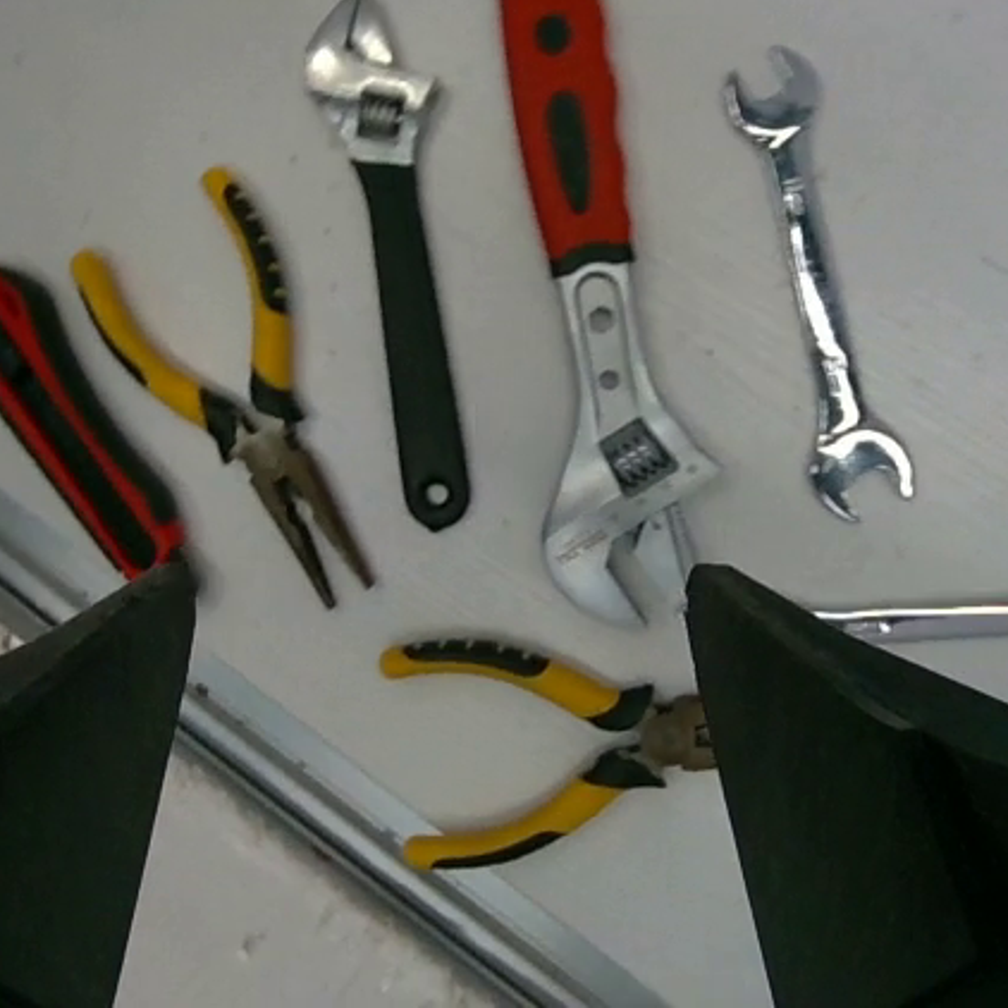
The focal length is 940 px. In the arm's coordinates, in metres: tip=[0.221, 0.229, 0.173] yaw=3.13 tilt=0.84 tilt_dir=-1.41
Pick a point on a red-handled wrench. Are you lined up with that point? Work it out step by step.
Red-handled wrench: at (615, 531)
Spot straight below the gripper: (545, 498)
Error right in the image ≈ 0.024 m
Error up in the image ≈ -0.010 m
Image right, in the arm's axes = (cos(yaw), sin(yaw)) = (cos(3.13), sin(3.13)) = (-1.000, 0.012)
Image up, in the arm's axes = (-sin(yaw), cos(yaw)) = (-0.012, -1.000)
Move = error right × image right + error up × image up = 0.024 × (-1.000, 0.012) + (-0.010) × (-0.012, -1.000) = (-0.024, 0.010) m
New position = tip + move = (0.221, 0.229) + (-0.024, 0.010) = (0.197, 0.239) m
Length of the move = √((-0.024)² + 0.010²) = 0.026 m
Lined up (within 0.02 m)? 0.026 ≥ 0.02, so no
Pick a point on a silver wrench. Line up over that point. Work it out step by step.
Silver wrench: at (858, 445)
Spot straight below the gripper: (545, 498)
Error right in the image ≈ 0.104 m
Error up in the image ≈ 0.018 m
Image right, in the arm's axes = (cos(yaw), sin(yaw)) = (cos(3.13), sin(3.13)) = (-1.000, 0.012)
Image up, in the arm's axes = (-sin(yaw), cos(yaw)) = (-0.012, -1.000)
Move = error right × image right + error up × image up = 0.104 × (-1.000, 0.012) + 0.018 × (-0.012, -1.000) = (-0.104, -0.017) m
New position = tip + move = (0.221, 0.229) + (-0.104, -0.017) = (0.117, 0.212) m
Length of the move = √((-0.104)² + (-0.017)²) = 0.105 m
Lined up to begin with (within 0.02 m)? 0.105 ≥ 0.02, so no
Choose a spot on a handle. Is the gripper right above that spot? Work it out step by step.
Handle: at (3, 321)
Spot straight below the gripper: (545, 498)
Error right in the image ≈ -0.198 m
Error up in the image ≈ 0.067 m
Image right, in the arm's axes = (cos(yaw), sin(yaw)) = (cos(3.13), sin(3.13)) = (-1.000, 0.012)
Image up, in the arm's axes = (-sin(yaw), cos(yaw)) = (-0.012, -1.000)
Move = error right × image right + error up × image up = -0.198 × (-1.000, 0.012) + 0.067 × (-0.012, -1.000) = (0.197, -0.069) m
New position = tip + move = (0.221, 0.229) + (0.197, -0.069) = (0.418, 0.160) m
Length of the move = √(0.197² + (-0.069)²) = 0.209 m
Lined up (within 0.02 m)? 0.209 ≥ 0.02, so no
